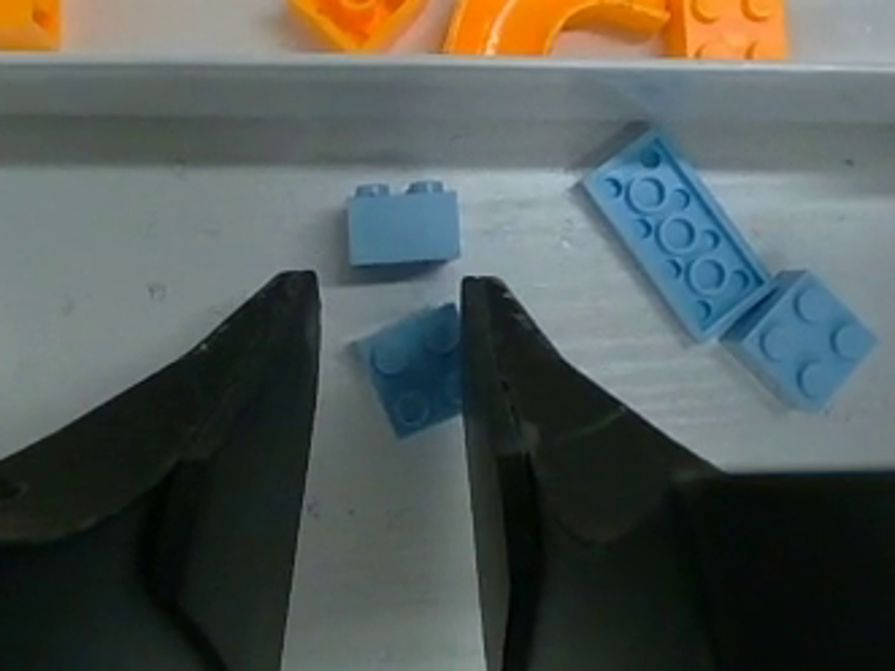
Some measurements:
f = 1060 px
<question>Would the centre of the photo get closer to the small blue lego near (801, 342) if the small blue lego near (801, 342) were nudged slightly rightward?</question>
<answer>no</answer>
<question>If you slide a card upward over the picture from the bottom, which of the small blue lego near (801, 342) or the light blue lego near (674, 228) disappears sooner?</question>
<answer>the small blue lego</answer>
